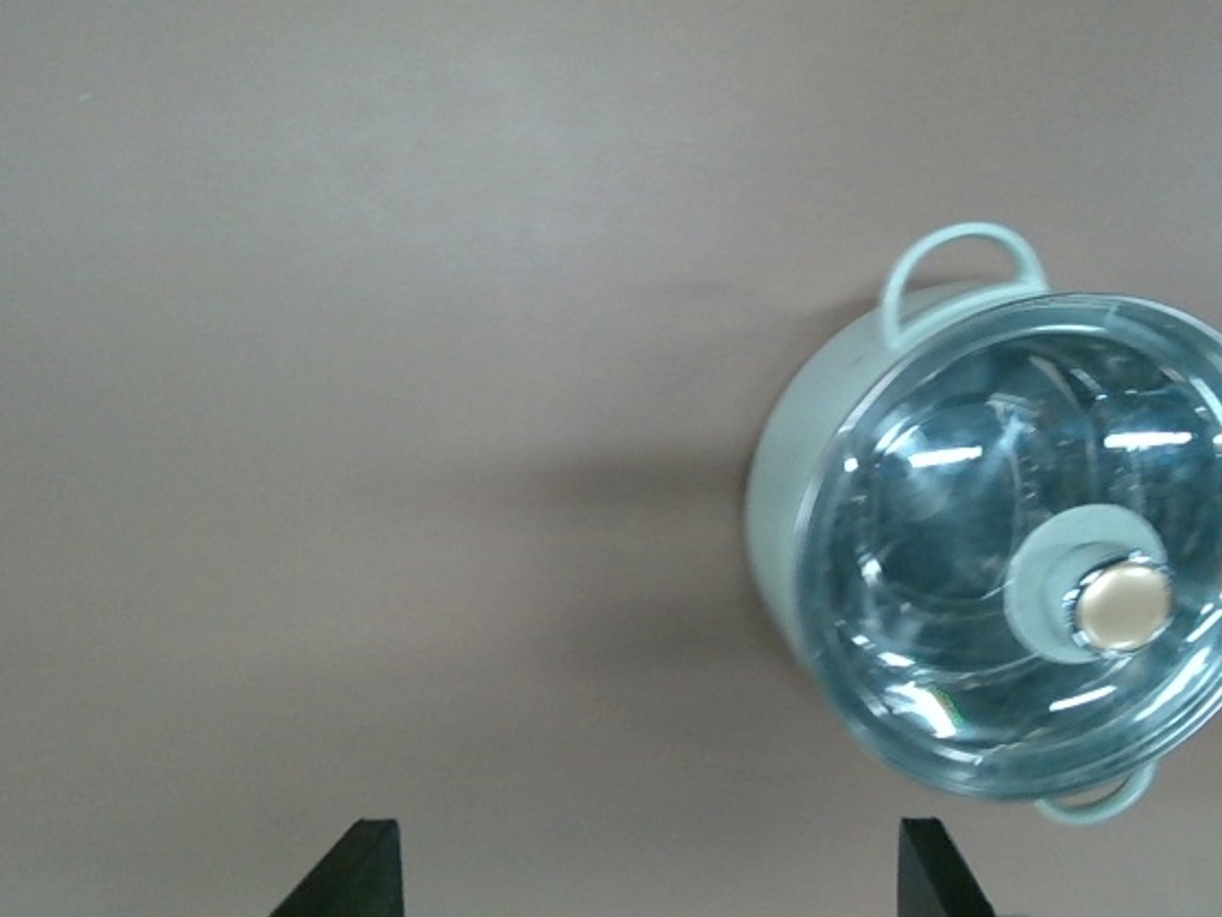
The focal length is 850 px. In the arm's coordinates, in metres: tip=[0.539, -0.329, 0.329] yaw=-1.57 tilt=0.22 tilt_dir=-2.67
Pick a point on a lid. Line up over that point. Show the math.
Lid: at (1050, 540)
Going straight down, the gripper lands at: (625, 463)
Error right in the image ≈ 0.168 m
Error up in the image ≈ -0.002 m
Image right, in the arm's axes = (cos(yaw), sin(yaw)) = (cos(-1.57), sin(-1.57)) = (0.001, -1.000)
Image up, in the arm's axes = (-sin(yaw), cos(yaw)) = (1.000, 0.001)
Move = error right · image right + error up · image up = 0.168 · (0.001, -1.000) + (-0.002) · (1.000, 0.001) = (-0.002, -0.168) m
Goal = tip + move = (0.539, -0.329) + (-0.002, -0.168) = (0.537, -0.497) m
Length of the move = √((-0.002)² + (-0.168)²) = 0.168 m
Lined up already (within 0.02 m)? 0.168 ≥ 0.02, so no
